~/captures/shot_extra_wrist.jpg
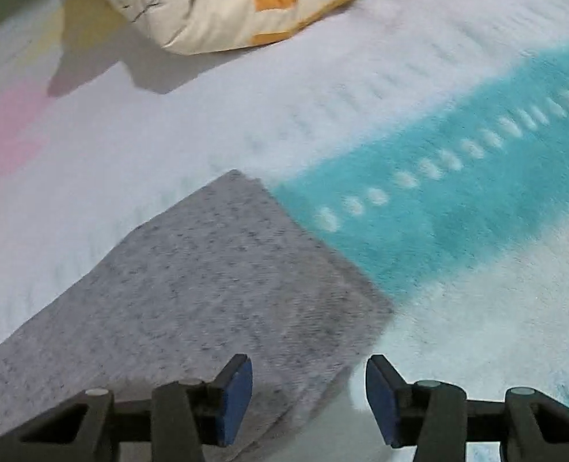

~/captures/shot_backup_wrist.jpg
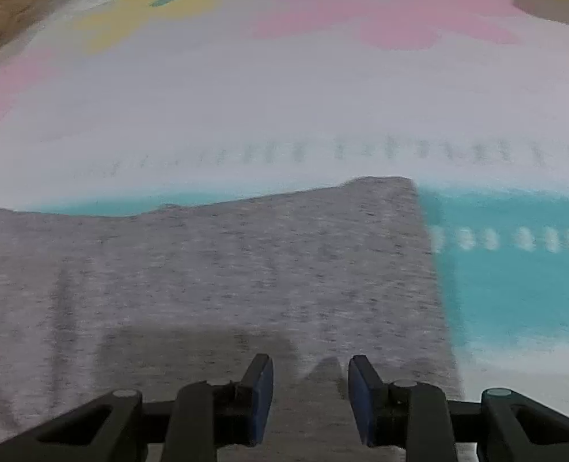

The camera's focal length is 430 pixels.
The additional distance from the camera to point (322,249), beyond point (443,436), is 0.139 meters.
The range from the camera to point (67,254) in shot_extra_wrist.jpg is 0.294 meters.
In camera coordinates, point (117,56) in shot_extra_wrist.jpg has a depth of 0.411 meters.
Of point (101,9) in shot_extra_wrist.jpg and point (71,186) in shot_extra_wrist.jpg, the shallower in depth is point (71,186) in shot_extra_wrist.jpg.
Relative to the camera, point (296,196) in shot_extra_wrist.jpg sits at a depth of 0.255 meters.
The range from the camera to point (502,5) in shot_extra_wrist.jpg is 0.302 meters.
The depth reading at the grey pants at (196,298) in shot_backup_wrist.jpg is 0.206 meters.
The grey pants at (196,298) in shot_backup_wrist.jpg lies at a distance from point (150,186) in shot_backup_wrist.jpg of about 0.125 meters.
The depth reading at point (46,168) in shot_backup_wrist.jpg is 0.362 meters.
